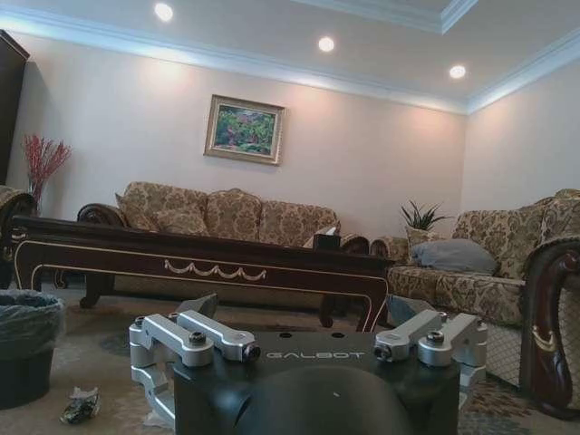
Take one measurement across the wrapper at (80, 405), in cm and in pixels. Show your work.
Real size ≈ 7.5 cm
Opposite edges: (71, 401), (97, 413)
Size in pixels = √((97 - 71)² + (413 - 401)²) = 29 px
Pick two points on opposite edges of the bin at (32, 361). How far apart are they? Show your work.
Real size ≈ 31.6 cm
Opposite edges: (32, 291), (32, 401)
Size in pixels = 401 - 291 = 110 px
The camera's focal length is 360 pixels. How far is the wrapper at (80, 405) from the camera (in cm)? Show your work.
Distance = focal length · real size / size in pixels = 360 · 7.5 / 29 = 93.1 cm
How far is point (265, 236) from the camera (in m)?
3.186
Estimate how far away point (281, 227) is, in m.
3.245
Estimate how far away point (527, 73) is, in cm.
321.0
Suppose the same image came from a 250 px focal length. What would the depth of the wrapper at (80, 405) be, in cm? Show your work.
Distance = focal length · real size / size in pixels = 250 · 7.5 / 29 = 64.7 cm
